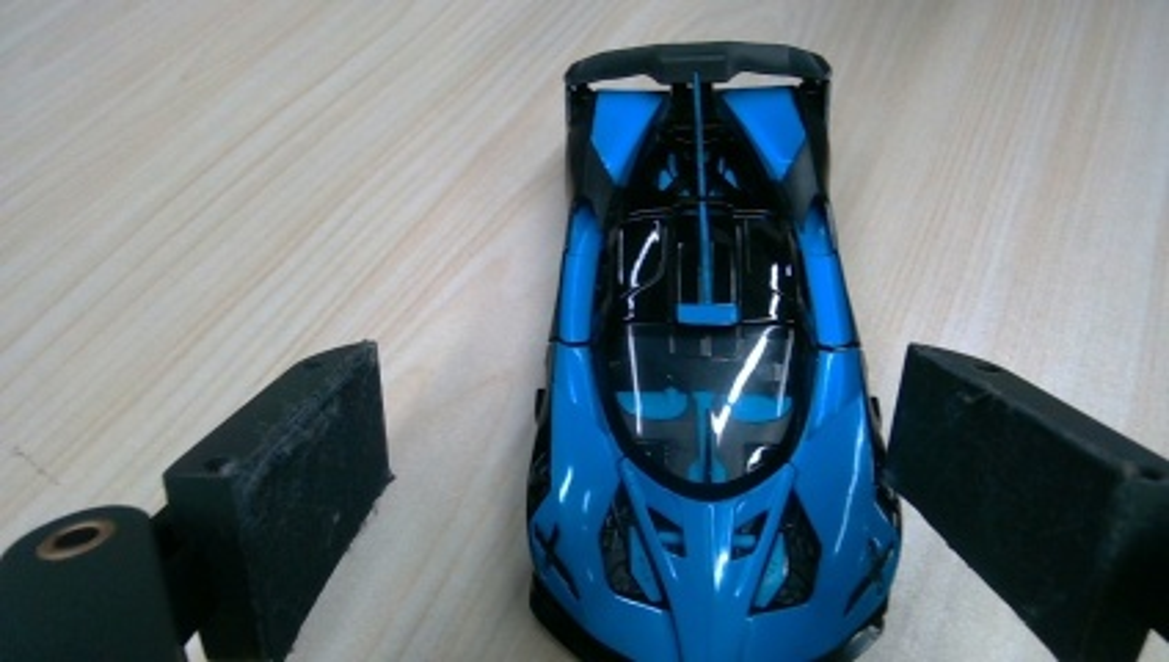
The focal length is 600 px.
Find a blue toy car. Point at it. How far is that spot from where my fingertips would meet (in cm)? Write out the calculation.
Where the fingertips would meet: at (635, 371), depth ≈ 11.4 cm
Blue toy car: at (715, 525), depth ≈ 10.7 cm
Ahead = object depth - fingertip depth = 10.7 - 11.4 = -0.7 cm
Right of the fingertips ≈ 1.4 cm
Down from the fingertips ≈ 2.7 cm
Distance = sqrt(ahead^2 + right^2 + down^2) = sqrt((-0.7)^2 + 1.4^2 + 2.7^2) = 3.1 cm
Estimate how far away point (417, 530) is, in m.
0.134
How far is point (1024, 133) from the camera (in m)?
0.178
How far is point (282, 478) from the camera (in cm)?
6.7
